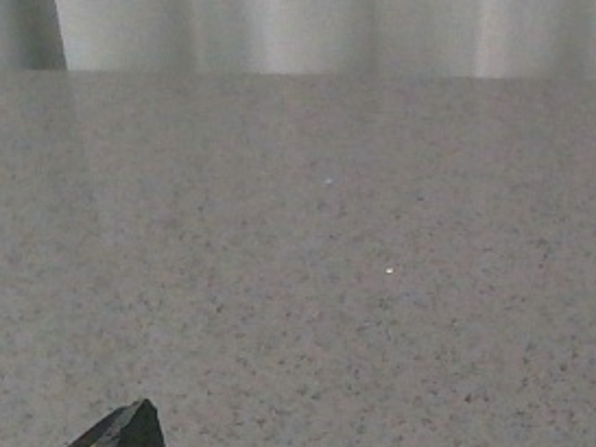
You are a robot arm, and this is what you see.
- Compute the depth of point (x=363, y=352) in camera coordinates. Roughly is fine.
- 36cm
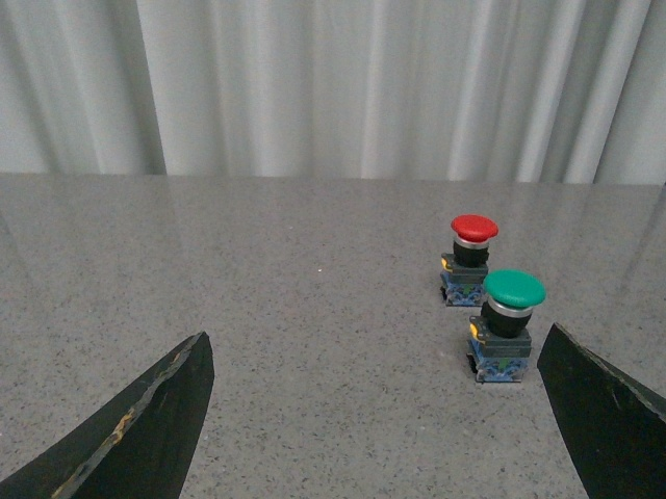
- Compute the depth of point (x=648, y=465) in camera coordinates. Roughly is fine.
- 7cm
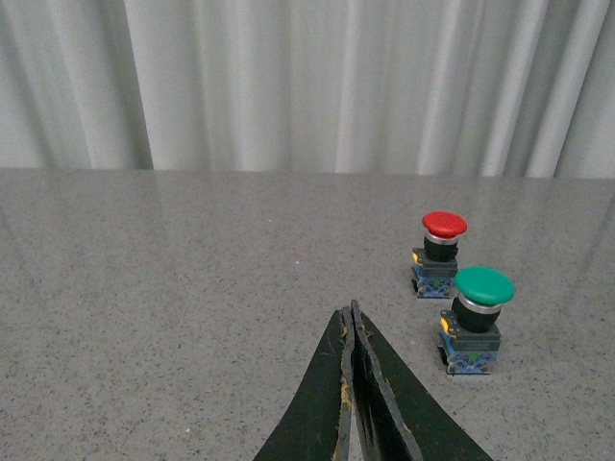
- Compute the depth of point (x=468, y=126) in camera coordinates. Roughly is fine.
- 64cm
